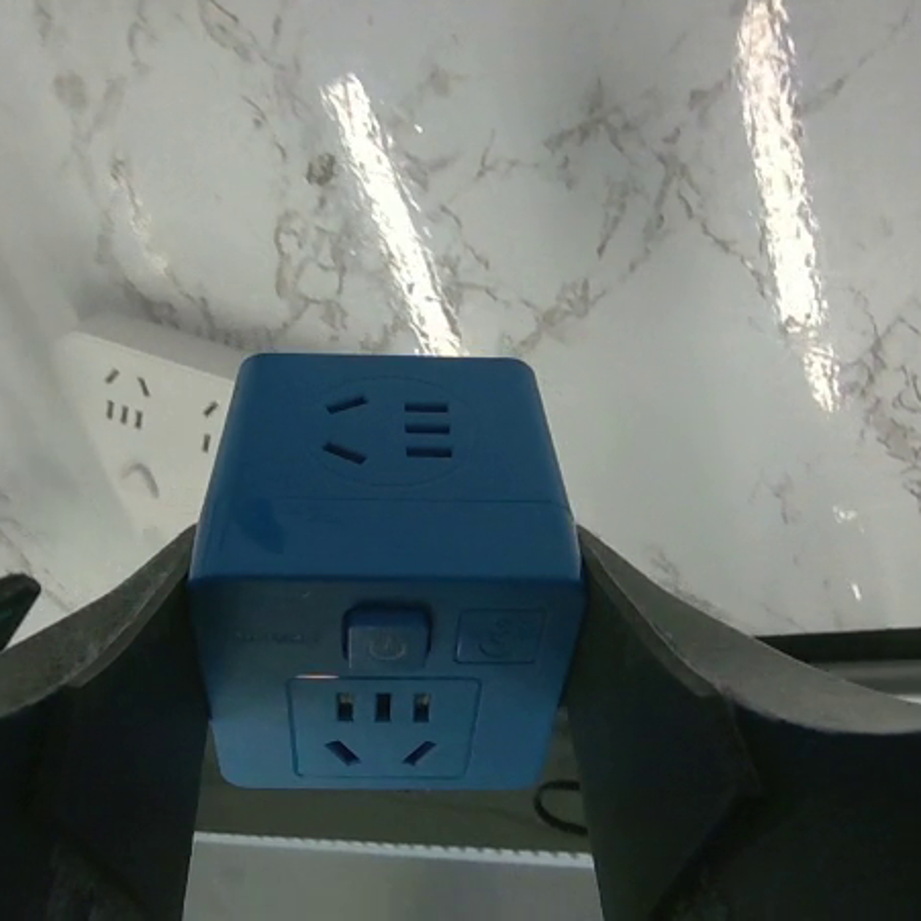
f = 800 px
The distance separating the white power strip at (148, 389) and the blue plug cube at (389, 593) is roughly 21.1 cm.
The blue plug cube at (389, 593) measures 5.7 cm across.
Of the blue plug cube at (389, 593) and the white power strip at (148, 389), the one with the larger depth is the white power strip.
